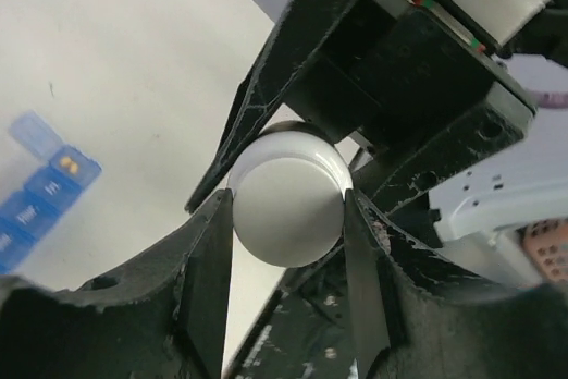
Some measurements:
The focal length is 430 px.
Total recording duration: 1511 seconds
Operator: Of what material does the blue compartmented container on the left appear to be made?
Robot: Plastic
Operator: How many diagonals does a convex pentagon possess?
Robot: A convex pentagon possesses five diagonals.
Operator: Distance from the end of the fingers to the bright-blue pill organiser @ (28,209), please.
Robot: About 28.2cm
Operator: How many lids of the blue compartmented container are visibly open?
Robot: One lid is visibly open.
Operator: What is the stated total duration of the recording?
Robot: The stated total duration is 1511 seconds.
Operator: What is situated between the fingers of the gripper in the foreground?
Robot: A round white object
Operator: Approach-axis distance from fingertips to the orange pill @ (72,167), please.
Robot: About 14.2cm
